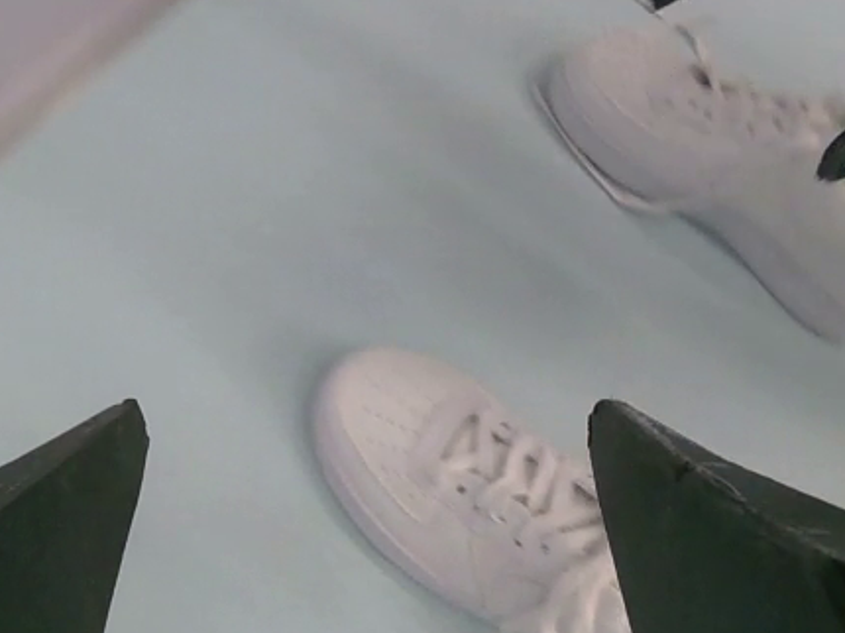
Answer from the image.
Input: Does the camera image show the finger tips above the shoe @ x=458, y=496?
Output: yes
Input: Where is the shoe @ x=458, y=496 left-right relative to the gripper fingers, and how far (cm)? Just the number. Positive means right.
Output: +4.5
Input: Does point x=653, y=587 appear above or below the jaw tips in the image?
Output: below
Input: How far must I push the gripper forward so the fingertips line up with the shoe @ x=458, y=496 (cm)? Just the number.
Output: 9.6
